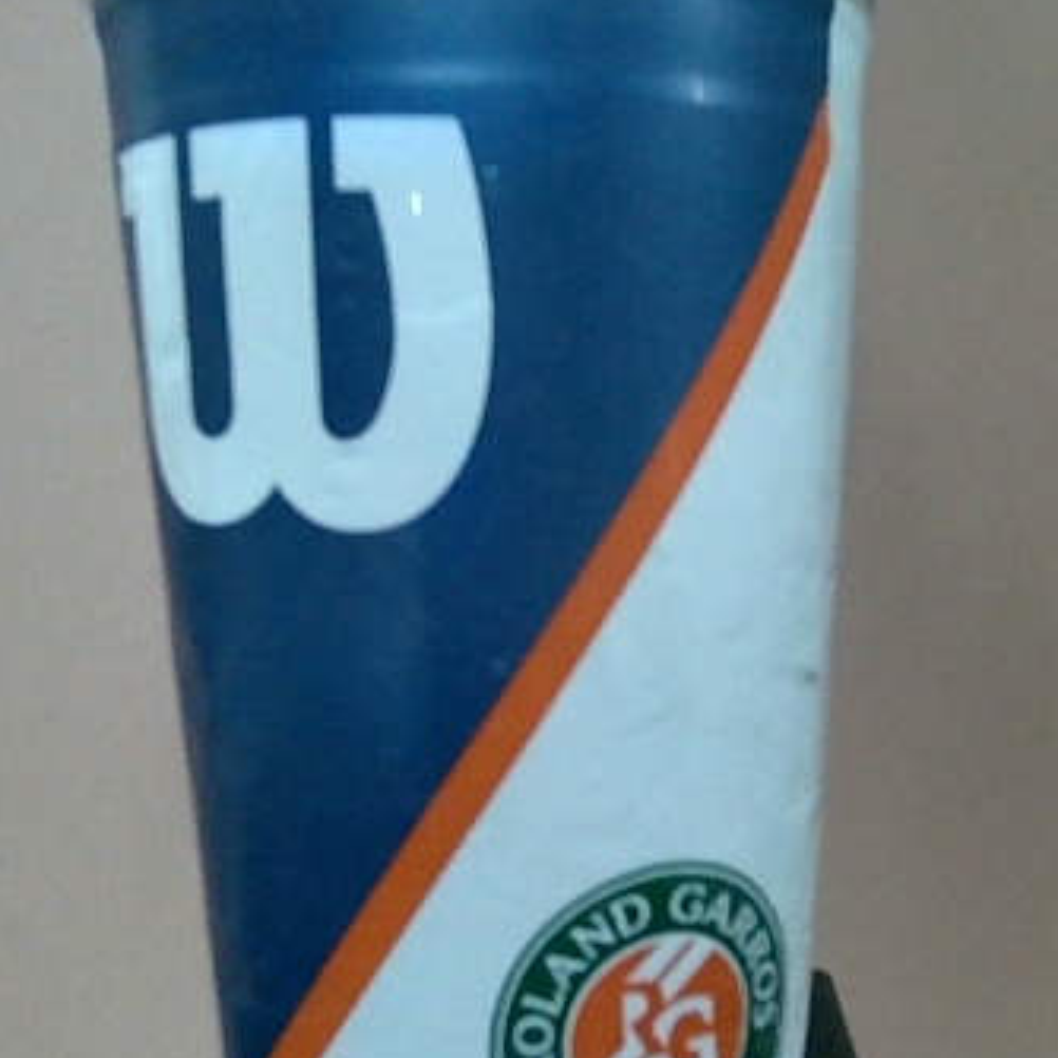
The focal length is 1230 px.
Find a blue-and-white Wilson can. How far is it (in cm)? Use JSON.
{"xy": [489, 112], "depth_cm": 8.7}
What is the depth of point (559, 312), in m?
0.09
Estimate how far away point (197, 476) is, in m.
0.10
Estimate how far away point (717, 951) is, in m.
0.11
